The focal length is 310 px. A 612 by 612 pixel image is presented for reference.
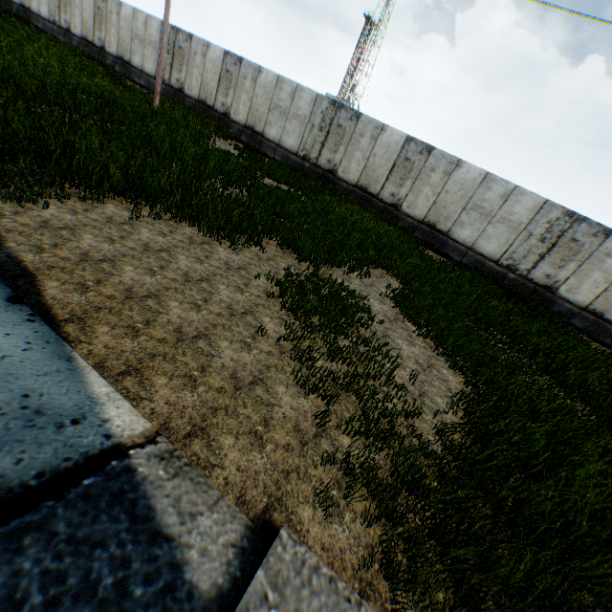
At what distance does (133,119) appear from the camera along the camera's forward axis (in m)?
10.8

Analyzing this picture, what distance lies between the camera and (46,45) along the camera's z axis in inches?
622

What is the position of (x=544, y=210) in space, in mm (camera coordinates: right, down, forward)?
(9375, -3739, 12023)

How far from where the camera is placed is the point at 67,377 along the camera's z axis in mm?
2904

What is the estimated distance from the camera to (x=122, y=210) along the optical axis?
6.04 m

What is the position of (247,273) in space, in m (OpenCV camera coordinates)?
(-1.14, -0.62, 5.96)

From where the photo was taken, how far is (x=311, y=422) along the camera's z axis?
12.1 feet

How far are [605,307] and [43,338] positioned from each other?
55.8 ft

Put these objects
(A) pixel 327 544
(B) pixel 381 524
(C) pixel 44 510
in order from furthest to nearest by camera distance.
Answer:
(B) pixel 381 524
(A) pixel 327 544
(C) pixel 44 510

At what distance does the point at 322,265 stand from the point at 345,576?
563 centimetres

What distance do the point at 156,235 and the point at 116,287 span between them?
1.87 metres

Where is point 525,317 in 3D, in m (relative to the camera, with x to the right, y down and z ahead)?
(7.52, 0.41, 10.48)

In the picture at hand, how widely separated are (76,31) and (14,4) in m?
7.46

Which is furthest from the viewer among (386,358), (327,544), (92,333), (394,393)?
(386,358)

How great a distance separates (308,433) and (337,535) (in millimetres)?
1007

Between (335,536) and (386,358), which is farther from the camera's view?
(386,358)

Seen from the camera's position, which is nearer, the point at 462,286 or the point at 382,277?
the point at 382,277

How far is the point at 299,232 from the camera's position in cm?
771

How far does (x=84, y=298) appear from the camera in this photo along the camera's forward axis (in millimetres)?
3863

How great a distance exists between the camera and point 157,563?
2010mm

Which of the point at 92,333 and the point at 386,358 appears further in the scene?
the point at 386,358

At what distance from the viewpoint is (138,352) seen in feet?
11.6

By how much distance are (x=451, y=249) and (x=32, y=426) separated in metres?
14.9
